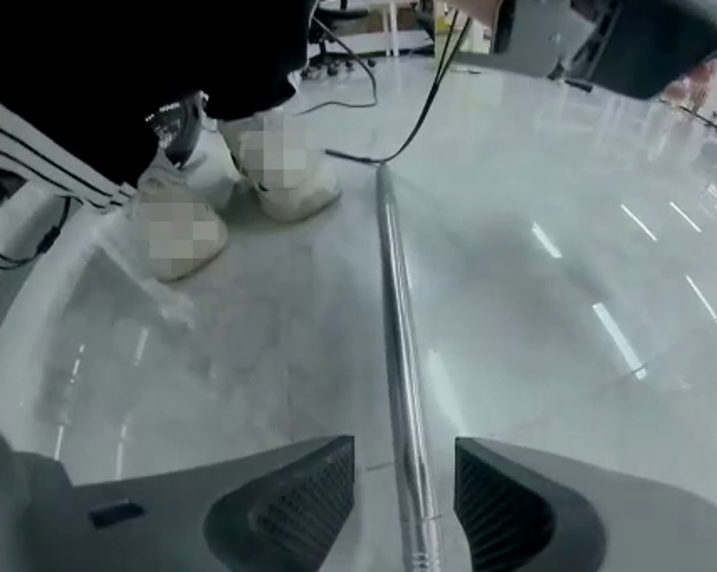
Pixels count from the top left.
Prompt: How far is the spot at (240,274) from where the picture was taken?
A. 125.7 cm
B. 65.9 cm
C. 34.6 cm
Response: C

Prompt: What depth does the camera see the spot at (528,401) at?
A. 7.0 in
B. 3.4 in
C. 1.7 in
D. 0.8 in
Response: A

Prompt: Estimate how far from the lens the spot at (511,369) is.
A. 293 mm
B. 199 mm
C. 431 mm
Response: B

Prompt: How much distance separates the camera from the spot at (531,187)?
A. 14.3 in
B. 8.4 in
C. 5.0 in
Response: A

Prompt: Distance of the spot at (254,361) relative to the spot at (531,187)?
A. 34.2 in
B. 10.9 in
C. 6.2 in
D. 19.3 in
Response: D

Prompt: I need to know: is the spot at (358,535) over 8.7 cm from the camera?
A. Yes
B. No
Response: A

